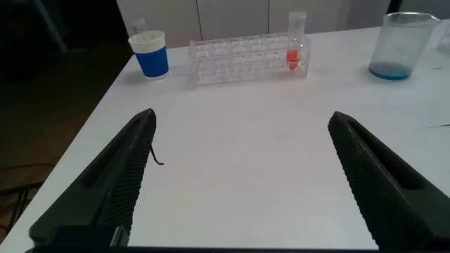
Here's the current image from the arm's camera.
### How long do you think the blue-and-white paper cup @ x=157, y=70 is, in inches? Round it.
That's around 4 in.

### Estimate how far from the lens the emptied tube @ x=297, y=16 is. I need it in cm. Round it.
Its depth is about 41 cm.

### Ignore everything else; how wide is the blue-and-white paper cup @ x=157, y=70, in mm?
Best guess: 64 mm.

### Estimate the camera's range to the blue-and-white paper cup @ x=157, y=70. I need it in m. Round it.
I'd say 0.51 m.

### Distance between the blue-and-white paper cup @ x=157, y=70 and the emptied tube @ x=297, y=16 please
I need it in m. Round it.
About 0.31 m apart.

